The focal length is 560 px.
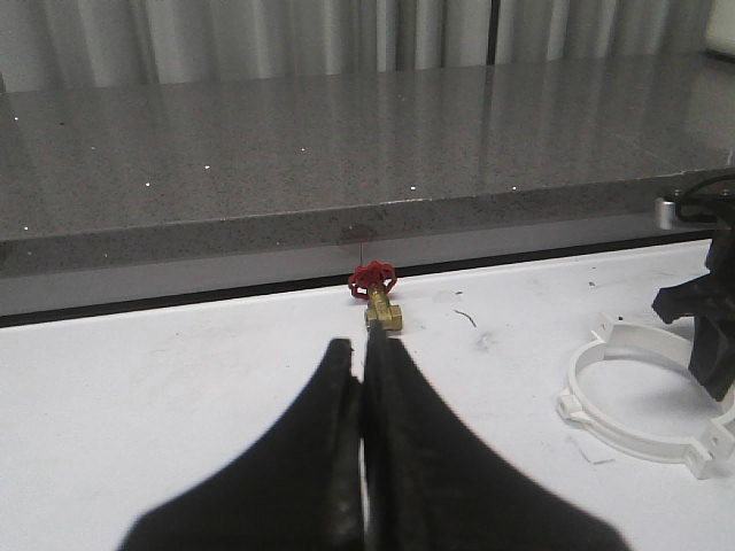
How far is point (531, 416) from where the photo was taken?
1.491ft

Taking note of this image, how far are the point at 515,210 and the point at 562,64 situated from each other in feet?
2.299

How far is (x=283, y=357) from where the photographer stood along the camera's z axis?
525 millimetres

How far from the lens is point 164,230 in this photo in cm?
56.2

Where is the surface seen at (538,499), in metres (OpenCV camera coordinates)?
(0.020, 0.029, 0.066)

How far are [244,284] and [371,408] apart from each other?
52.6 cm

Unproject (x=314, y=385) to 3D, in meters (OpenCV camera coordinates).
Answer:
(-0.010, 0.024, 0.102)

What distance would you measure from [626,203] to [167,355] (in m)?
0.519

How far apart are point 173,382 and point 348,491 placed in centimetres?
46.8

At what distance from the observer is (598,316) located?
54.5 centimetres

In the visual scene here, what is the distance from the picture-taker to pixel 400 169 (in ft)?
2.225

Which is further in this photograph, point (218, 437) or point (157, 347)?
point (157, 347)

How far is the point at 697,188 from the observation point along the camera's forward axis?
0.454 metres

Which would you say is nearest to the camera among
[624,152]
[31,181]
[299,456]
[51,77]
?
[299,456]

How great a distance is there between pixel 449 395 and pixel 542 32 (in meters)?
0.993

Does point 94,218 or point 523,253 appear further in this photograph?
point 523,253

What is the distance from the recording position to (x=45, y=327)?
0.572 metres

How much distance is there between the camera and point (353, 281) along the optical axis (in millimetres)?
588

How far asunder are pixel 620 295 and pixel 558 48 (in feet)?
2.626

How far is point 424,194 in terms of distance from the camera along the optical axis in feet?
1.998

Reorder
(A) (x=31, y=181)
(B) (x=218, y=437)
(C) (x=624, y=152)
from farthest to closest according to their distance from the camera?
(C) (x=624, y=152) > (A) (x=31, y=181) > (B) (x=218, y=437)

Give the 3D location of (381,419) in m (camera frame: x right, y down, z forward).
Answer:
(0.002, 0.028, 0.092)

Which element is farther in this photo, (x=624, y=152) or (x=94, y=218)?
(x=624, y=152)
